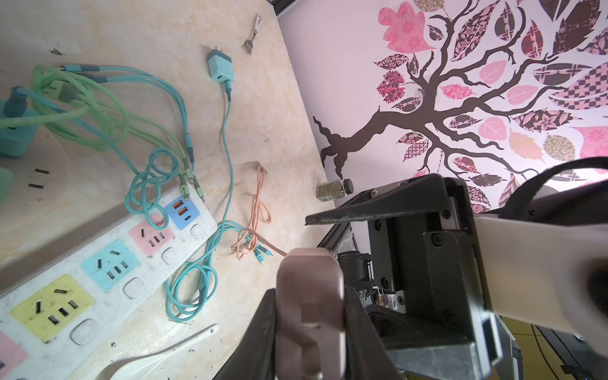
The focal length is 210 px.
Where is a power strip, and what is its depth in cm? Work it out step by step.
Position in the image: (62, 312)
Opposite edges: (73, 249), (123, 322)
Span in the image = sqrt((123 - 73)**2 + (322 - 249)**2) = 88 px
Real span ~ 7.8 cm
Distance from the camera = focal length * real span / span in the image = 210 * 7.8 / 88 = 18.6 cm
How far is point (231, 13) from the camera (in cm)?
50.0
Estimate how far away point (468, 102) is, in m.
0.584
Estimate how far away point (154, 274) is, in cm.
23.3
